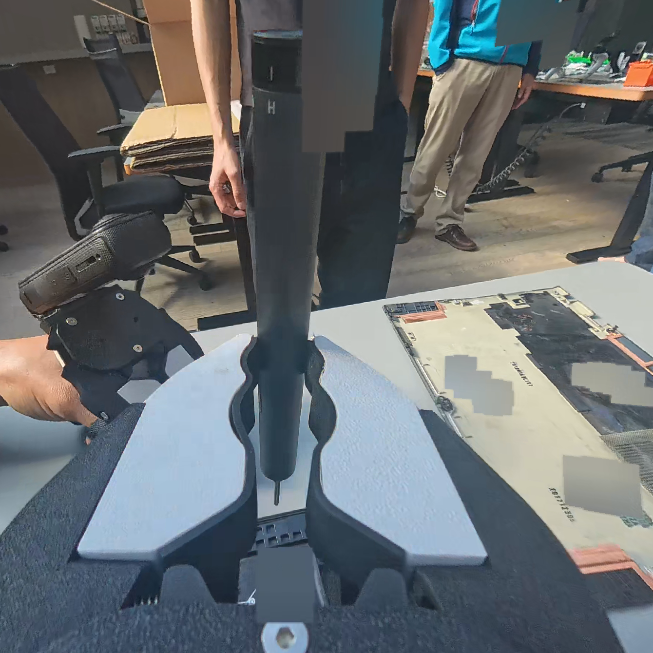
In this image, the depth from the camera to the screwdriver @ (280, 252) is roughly 101 mm.
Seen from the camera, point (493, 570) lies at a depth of 61 mm.
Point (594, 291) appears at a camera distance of 497 mm.
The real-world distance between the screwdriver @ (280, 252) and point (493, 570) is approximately 79 mm.
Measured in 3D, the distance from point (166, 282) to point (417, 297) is 1954 mm.
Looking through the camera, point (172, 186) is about 1928 mm away.
